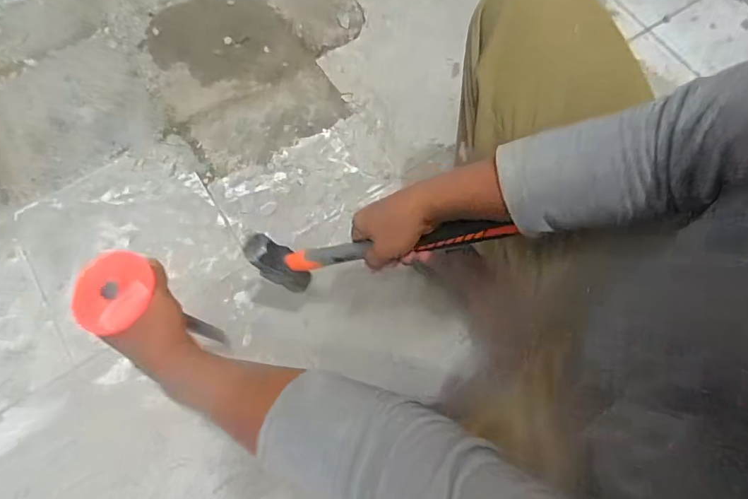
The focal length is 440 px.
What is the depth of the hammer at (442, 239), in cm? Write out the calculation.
Edges: (242, 251), (517, 233)
Physical size across the line of sight ≈ 31.6 cm
Size in the image = √((517 − 242)² + (251 − 233)²) = 276 px
Distance from the camera = focal length × physical size ÷ size in the image = 440 × 31.6 ÷ 276 = 50.4 cm
